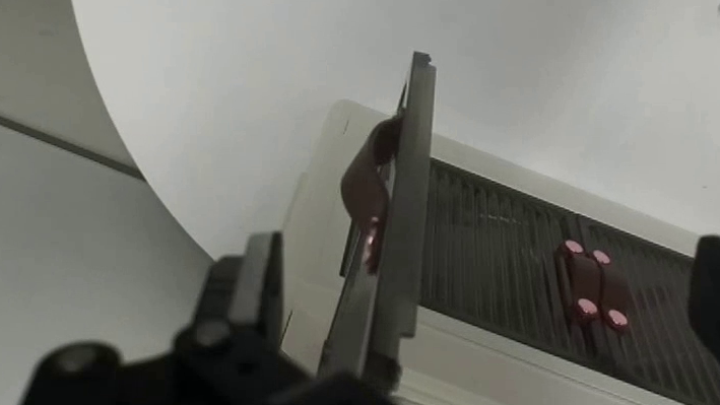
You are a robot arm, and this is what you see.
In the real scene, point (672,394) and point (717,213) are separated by 0.265 meters, point to point.
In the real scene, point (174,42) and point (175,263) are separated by 0.306 meters, point to point.
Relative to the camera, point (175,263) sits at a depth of 0.902 meters.
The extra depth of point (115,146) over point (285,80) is 0.337 meters.
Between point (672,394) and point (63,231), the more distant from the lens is point (63,231).
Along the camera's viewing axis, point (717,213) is 0.710 meters out.
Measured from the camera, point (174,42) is 0.701 meters away.
